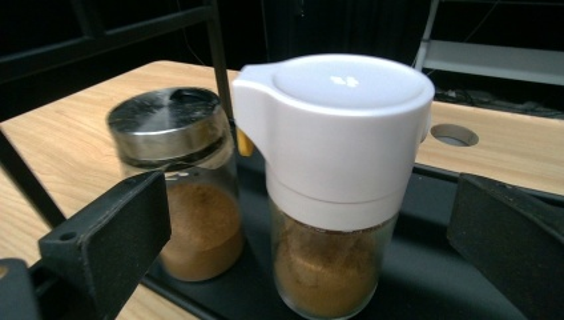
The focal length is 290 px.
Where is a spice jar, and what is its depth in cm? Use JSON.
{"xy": [169, 123], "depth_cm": 12.3}
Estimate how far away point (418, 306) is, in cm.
14.6
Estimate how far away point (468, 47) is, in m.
1.551
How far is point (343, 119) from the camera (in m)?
0.080
